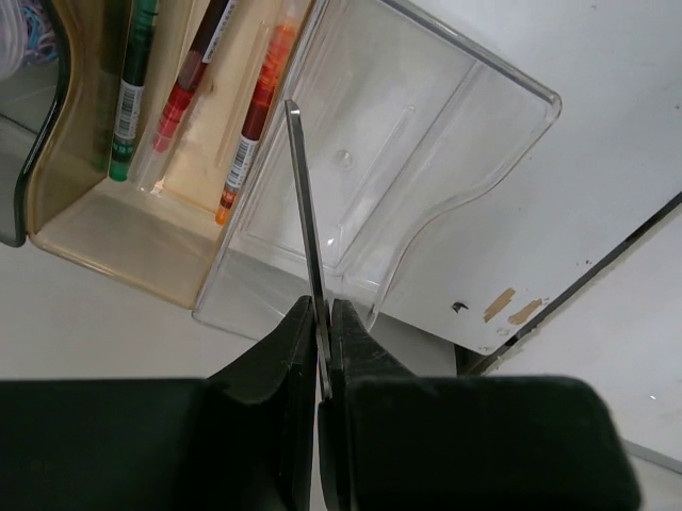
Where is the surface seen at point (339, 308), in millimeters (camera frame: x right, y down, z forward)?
(-1, 15, 131)

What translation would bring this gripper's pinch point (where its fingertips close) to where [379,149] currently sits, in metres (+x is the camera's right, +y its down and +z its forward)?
(0.024, -0.072, 0.057)

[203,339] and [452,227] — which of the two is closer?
[452,227]

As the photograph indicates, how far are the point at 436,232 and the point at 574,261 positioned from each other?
82mm

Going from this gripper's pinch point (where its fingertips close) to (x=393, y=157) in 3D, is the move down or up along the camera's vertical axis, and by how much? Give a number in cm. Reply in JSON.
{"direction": "up", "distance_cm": 6.8}

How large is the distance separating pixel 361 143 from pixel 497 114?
64 mm

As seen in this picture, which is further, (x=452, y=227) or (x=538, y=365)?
(x=538, y=365)

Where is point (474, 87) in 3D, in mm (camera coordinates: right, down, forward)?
(58, -77, 184)

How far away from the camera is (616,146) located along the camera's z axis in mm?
194

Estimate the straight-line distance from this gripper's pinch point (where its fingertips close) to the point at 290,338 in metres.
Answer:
0.047

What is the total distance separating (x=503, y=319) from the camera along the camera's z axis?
0.891ft

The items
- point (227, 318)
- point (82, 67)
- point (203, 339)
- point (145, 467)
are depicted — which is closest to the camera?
point (145, 467)

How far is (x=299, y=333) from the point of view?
0.347ft

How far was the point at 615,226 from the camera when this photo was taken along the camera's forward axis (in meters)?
0.220

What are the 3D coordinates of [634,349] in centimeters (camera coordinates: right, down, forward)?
(19.0, 5.8, 27.0)

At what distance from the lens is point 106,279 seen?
0.830ft

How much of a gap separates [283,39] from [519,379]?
175mm

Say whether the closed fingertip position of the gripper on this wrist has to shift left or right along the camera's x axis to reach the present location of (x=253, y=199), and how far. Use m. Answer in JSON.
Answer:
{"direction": "left", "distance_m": 0.044}

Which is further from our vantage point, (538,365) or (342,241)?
(538,365)

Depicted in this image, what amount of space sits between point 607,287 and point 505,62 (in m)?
0.147

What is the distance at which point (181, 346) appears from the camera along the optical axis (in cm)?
24.8

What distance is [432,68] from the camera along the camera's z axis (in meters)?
0.181

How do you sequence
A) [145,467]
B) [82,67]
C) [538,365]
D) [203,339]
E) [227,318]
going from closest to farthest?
[145,467]
[82,67]
[227,318]
[203,339]
[538,365]

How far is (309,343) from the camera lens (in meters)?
0.105

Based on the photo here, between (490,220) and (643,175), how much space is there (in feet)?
0.241

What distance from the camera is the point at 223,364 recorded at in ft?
0.825

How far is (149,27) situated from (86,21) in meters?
0.027
